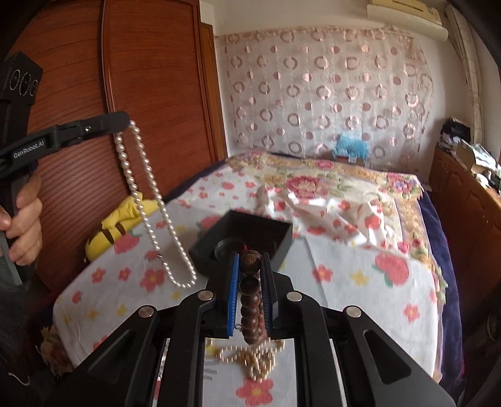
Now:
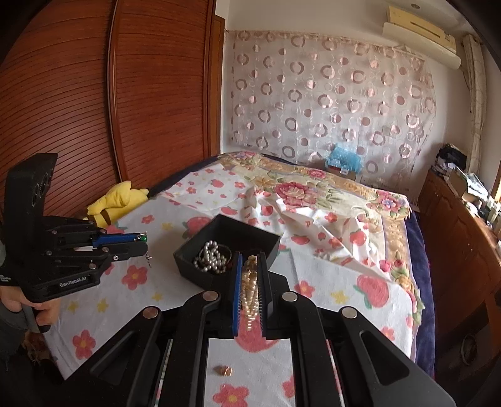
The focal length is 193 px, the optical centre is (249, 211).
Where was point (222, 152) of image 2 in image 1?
[230, 155]
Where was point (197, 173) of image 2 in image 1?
[206, 178]
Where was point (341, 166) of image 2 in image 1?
[348, 155]
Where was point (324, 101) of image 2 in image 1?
[323, 92]
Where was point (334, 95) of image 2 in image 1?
[331, 84]
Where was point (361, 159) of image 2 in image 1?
[367, 145]
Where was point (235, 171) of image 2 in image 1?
[244, 172]
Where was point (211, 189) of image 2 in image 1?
[222, 192]
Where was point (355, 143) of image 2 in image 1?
[359, 130]
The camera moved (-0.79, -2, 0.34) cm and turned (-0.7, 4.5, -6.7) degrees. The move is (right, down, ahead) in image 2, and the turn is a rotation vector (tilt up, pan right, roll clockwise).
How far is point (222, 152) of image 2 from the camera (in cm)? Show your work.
Match in image 1: (230, 155)
Lens distortion: small
With the camera's turn undone = (230, 155) rotated by (0.7, -4.5, 6.7) degrees = (221, 149)
Disparity in y = 149 − 152 = -3 px, too small to triangulate
Depth by eye ≈ 244.0 cm
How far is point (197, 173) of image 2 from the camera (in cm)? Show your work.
Match in image 1: (206, 178)
Lens distortion: small
With the camera's turn undone = (206, 178) rotated by (0.7, -4.5, 6.7) degrees = (194, 169)
Disparity in y = 169 − 173 = -4 px, too small to triangulate
Depth by eye ≈ 109.2 cm
